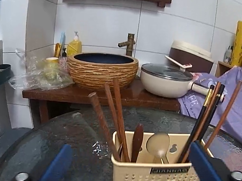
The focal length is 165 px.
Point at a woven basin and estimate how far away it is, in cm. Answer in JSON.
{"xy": [103, 70], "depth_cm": 72.1}
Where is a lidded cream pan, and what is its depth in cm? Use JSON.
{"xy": [166, 81], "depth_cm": 75.0}
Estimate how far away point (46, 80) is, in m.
0.745
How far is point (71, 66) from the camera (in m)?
0.767
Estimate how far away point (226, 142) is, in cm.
50.2
